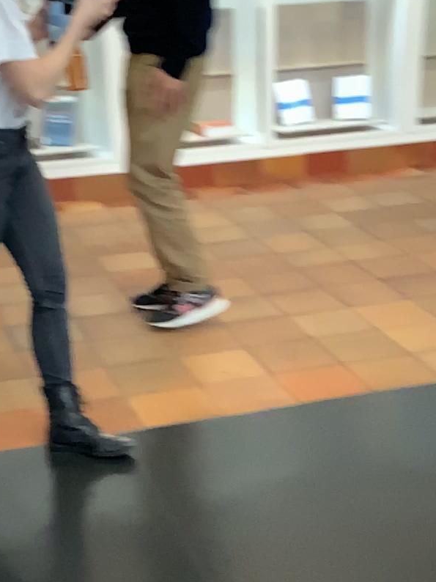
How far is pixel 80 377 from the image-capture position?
3.80 m

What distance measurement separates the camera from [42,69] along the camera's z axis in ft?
9.83

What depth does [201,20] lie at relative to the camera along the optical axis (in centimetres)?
385

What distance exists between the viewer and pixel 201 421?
11.4 ft

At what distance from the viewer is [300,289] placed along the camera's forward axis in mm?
4625

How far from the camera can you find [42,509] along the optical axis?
9.75 feet
